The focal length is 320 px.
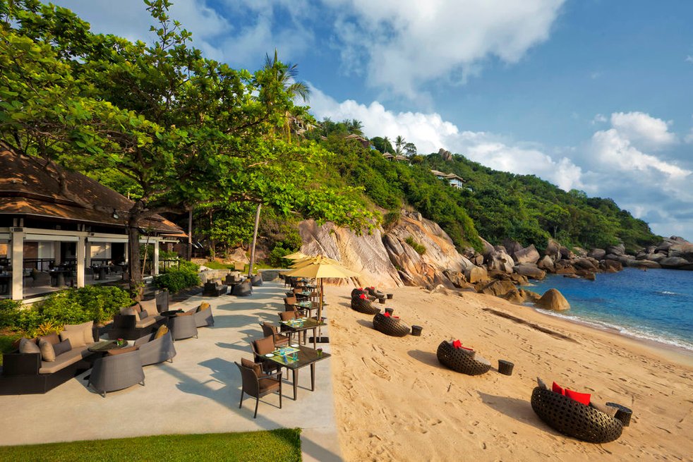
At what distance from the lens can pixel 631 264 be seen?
67.9m

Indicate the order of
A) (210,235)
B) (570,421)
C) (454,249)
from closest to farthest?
(570,421) < (210,235) < (454,249)

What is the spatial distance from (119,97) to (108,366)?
9515mm

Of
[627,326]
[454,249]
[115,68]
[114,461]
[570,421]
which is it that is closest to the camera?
[114,461]

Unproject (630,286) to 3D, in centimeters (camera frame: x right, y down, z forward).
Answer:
(3667, 711, 4122)

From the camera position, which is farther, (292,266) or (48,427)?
(292,266)

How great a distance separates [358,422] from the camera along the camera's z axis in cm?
590

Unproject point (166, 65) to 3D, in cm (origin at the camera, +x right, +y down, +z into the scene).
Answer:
(-582, -533, 1031)

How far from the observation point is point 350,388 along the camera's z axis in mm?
7270

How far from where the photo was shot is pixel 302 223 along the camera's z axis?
3066cm

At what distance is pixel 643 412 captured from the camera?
28.2 ft

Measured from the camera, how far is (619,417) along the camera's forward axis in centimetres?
712

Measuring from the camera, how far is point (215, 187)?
12.0 meters

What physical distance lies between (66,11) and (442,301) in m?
22.4

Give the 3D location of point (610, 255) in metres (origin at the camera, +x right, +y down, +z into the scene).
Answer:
(57.38, 5.36, 69.31)

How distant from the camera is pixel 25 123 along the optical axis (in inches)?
307

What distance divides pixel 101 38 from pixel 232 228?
57.8ft

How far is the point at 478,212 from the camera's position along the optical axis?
5906 centimetres

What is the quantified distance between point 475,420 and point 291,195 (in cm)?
929

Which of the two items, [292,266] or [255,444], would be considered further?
[292,266]

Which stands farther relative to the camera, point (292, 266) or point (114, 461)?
point (292, 266)

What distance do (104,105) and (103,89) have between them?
4.20m

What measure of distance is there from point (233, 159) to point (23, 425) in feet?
23.9
